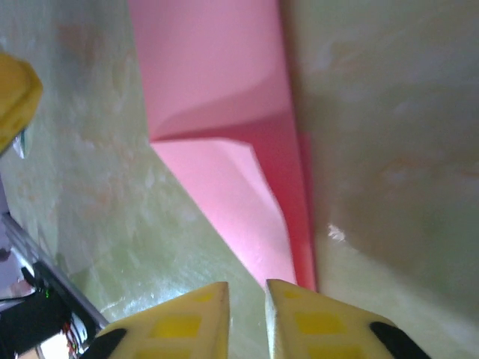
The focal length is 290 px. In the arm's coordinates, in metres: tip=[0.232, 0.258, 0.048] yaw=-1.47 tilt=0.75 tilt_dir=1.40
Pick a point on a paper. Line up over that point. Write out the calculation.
Paper: pixel (217, 75)
Where the gripper would land: (304, 252)
Gap right in the picture: about -0.043 m
Gap up in the picture: about 0.072 m
Picture right, in the arm's axes = (cos(yaw), sin(yaw)) = (cos(-1.47), sin(-1.47)) = (0.101, -0.995)
Picture up, in the arm's axes = (-sin(yaw), cos(yaw)) = (0.995, 0.101)
Move = gap right * picture right + gap up * picture up = -0.043 * (0.101, -0.995) + 0.072 * (0.995, 0.101) = (0.067, 0.050) m
Goal = tip + move = (0.232, 0.258) + (0.067, 0.050) = (0.299, 0.308) m
Distance to move = sqrt(0.067^2 + 0.050^2) = 0.084 m
Already lined up (within 0.02 m)? 0.084 >= 0.02, so no
